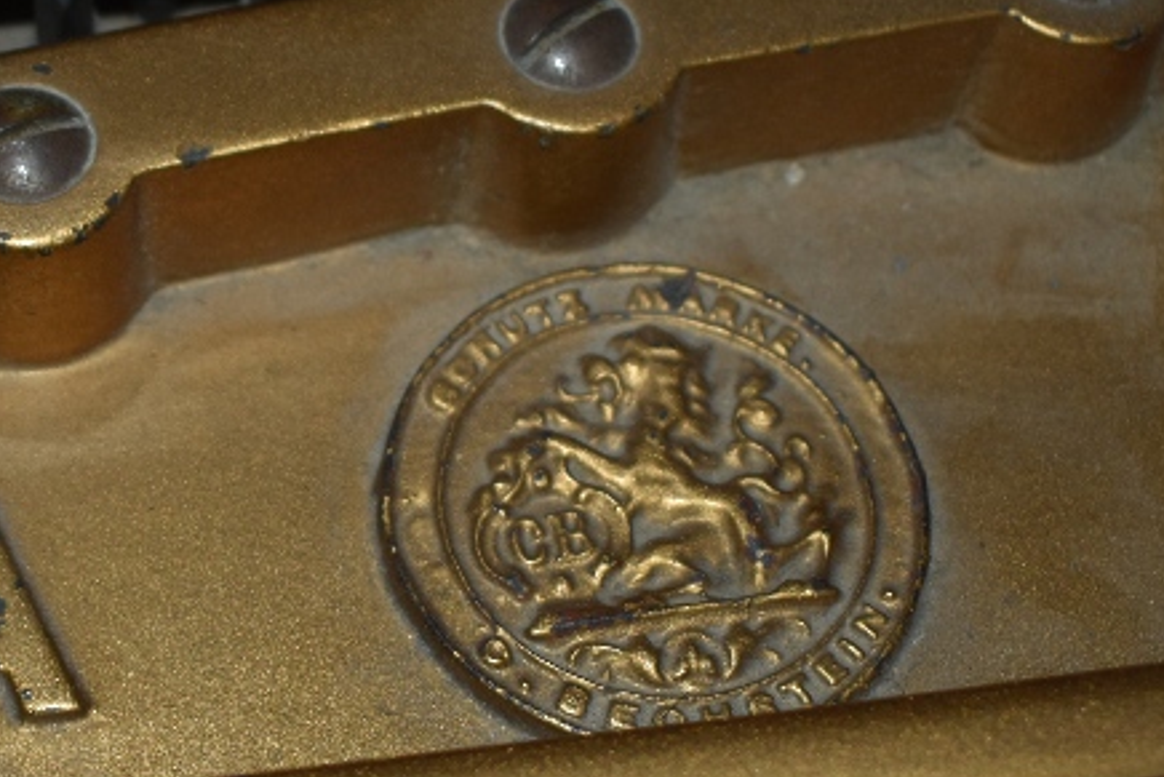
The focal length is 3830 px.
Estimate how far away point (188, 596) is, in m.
0.483
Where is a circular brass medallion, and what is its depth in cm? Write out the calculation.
Position in the image: (655, 503)
Endpoints: (388, 455), (927, 551)
Size in the image = sqrt((927 - 388)^2 + (551 - 455)^2) = 547 px
Real size ≈ 7.0 cm
Depth = focal length * real size / size in the image = 3830 * 7.0 / 547 = 49.0 cm
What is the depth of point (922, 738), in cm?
43.3
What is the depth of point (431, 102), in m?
0.495
